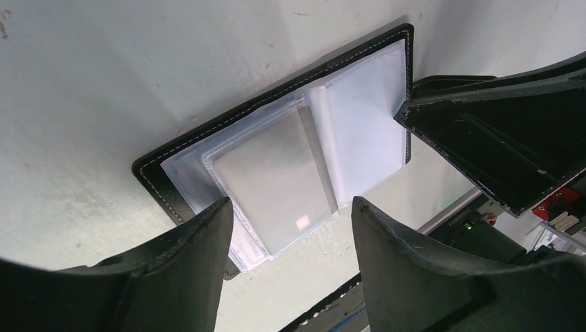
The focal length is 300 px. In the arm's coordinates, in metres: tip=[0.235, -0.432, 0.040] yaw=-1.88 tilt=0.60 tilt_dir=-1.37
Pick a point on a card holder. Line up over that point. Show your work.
Card holder: at (306, 146)
Spot straight below the gripper: (274, 182)
Offset right in the image ≈ 0.021 m
Offset up in the image ≈ 0.016 m
Image right, in the arm's axes = (cos(yaw), sin(yaw)) = (cos(-1.88), sin(-1.88)) = (-0.304, -0.953)
Image up, in the arm's axes = (-sin(yaw), cos(yaw)) = (0.953, -0.304)
Move = offset right * image right + offset up * image up = 0.021 * (-0.304, -0.953) + 0.016 * (0.953, -0.304) = (0.009, -0.025) m
Target = tip + move = (0.235, -0.432) + (0.009, -0.025) = (0.244, -0.457) m
Distance to move = sqrt(0.009^2 + (-0.025)^2) = 0.027 m
Lined up before moving (within 0.02 m)? 0.027 >= 0.02, so no
